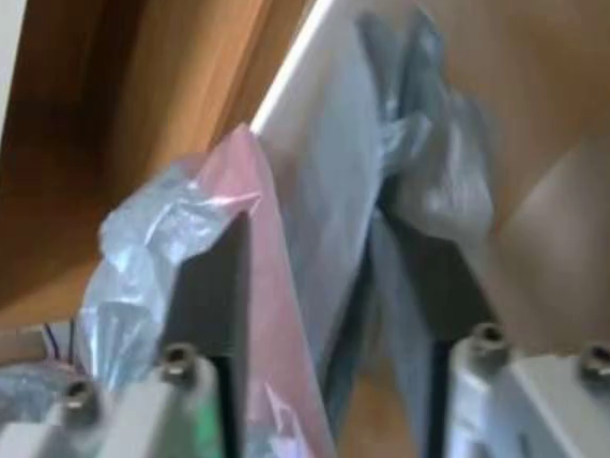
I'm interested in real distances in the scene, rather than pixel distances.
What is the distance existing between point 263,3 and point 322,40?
315 millimetres

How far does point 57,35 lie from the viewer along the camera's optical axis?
70.9 cm

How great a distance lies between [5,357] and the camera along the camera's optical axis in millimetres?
1001

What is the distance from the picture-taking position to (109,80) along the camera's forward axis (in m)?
0.710

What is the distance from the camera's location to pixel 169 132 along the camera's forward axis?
2.019ft

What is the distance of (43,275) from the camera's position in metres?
0.574

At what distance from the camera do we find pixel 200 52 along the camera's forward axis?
56.9 cm

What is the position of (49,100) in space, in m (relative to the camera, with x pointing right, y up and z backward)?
(-0.378, 0.144, -0.750)

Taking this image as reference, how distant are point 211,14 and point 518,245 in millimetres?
357

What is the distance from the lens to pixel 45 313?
553 mm

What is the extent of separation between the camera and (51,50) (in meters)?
0.716

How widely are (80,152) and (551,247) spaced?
613mm

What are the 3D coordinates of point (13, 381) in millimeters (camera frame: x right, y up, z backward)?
(-531, -209, -933)

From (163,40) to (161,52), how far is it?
0.012m

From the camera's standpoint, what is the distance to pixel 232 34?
0.533 m

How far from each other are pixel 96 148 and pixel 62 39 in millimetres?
125

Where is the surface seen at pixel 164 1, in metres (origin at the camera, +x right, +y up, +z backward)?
(-0.170, 0.207, -0.616)
